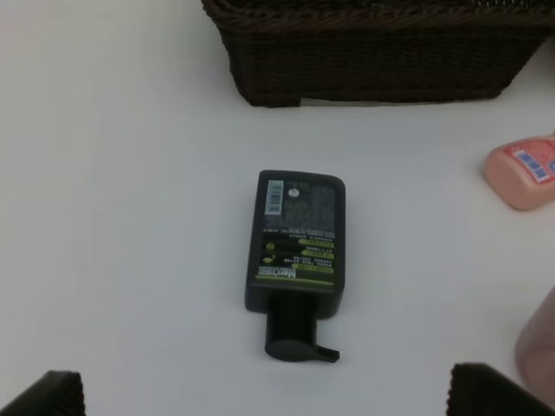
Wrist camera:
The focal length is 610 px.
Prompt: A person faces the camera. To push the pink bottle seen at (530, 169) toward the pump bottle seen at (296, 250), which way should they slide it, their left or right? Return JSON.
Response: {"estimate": "right"}

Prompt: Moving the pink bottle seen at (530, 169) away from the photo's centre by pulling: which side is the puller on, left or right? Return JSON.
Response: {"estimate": "right"}

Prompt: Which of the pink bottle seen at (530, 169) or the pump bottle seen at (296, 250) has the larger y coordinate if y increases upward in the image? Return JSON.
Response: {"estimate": "the pink bottle"}

